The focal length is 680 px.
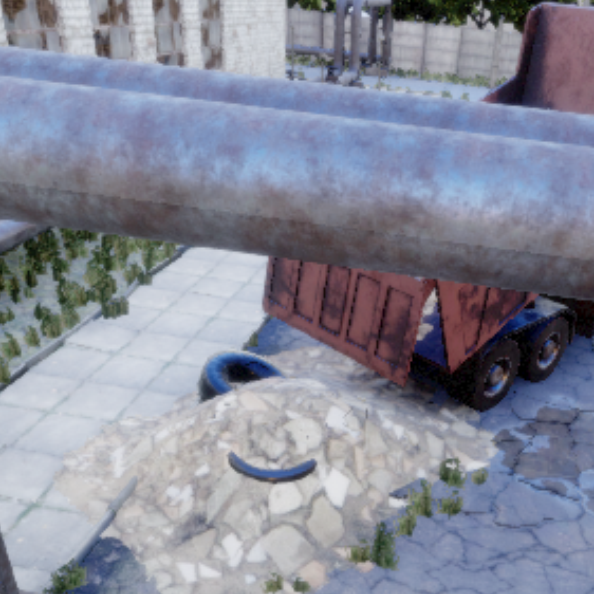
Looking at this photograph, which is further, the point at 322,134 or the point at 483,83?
the point at 483,83

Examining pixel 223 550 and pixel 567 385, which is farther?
pixel 567 385

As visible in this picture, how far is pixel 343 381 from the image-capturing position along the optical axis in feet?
36.9

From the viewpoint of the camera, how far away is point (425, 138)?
2671mm

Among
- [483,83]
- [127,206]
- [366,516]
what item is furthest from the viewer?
[483,83]

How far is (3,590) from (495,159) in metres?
5.69

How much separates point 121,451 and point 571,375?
802cm

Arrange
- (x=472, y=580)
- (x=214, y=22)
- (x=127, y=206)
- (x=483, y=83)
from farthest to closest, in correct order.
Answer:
(x=483, y=83)
(x=214, y=22)
(x=472, y=580)
(x=127, y=206)

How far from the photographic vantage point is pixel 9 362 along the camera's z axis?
12.2 m

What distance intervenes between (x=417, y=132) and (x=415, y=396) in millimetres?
8930

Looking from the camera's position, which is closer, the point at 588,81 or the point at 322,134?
the point at 322,134

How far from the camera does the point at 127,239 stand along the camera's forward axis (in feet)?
56.4

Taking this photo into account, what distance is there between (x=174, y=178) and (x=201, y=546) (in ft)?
20.2

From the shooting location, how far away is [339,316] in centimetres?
960

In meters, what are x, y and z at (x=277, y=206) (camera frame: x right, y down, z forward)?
(-0.05, -0.33, 2.75)

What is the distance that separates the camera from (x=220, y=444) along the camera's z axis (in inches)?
345

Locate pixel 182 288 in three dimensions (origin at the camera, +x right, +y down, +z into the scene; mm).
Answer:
(-2353, -53, 15451)

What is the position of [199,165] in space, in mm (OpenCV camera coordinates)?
(-344, -470, 2800)

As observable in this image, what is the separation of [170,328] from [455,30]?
52643 millimetres

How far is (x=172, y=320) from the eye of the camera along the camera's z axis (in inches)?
549

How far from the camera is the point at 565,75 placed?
12.7 meters

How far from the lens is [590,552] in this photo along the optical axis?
304 inches

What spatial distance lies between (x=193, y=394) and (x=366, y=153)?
9.00 meters
